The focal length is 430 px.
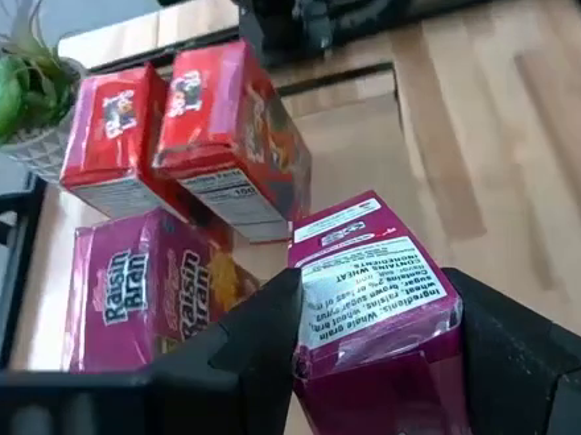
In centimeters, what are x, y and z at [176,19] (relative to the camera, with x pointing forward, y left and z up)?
(70.3, 18.1, 31.9)

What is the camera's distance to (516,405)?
0.067 meters

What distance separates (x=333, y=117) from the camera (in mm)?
336

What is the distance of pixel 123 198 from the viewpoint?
0.229 metres

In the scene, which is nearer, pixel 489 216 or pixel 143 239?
pixel 143 239

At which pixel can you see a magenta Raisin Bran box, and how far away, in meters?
[149,302], 0.176 meters

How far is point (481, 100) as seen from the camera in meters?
0.468

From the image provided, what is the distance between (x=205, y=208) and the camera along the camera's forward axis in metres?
0.270

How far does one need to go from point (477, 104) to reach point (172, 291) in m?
0.416

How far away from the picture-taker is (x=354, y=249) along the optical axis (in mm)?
108

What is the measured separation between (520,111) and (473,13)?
6.47 inches

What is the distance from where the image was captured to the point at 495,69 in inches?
18.85

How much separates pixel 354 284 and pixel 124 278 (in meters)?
0.117

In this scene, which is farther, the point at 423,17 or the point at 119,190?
the point at 423,17

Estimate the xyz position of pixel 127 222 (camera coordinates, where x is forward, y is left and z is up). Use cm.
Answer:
(19.5, 7.1, -0.2)

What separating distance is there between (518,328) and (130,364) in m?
0.143

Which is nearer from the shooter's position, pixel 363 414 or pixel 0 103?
pixel 363 414

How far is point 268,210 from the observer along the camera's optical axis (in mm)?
249

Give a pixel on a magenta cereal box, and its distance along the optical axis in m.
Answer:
[373, 302], 0.092 m
